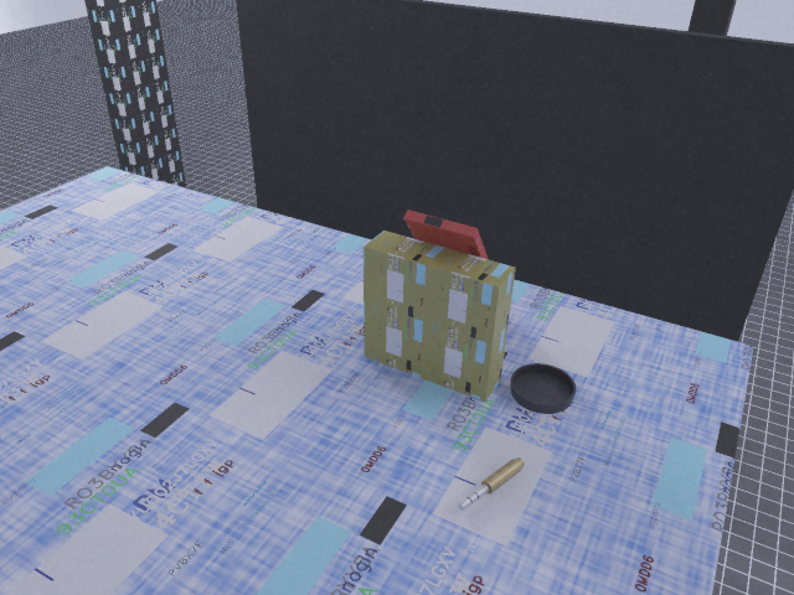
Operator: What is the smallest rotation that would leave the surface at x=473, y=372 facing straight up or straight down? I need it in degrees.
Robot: around 90°
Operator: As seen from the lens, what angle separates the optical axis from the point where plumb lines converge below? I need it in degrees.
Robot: around 57°
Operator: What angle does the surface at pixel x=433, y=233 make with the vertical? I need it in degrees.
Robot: around 36°
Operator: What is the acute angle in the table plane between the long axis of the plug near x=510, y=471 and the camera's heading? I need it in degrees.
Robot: around 48°
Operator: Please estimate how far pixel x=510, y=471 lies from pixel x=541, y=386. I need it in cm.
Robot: around 12.3 cm
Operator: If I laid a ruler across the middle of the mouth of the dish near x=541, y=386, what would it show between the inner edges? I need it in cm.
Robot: around 5.5 cm
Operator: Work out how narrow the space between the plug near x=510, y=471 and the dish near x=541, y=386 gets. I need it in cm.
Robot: around 6.7 cm
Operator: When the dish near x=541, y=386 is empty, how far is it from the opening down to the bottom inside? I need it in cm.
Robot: around 0.9 cm
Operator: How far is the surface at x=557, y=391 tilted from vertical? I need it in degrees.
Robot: around 90°
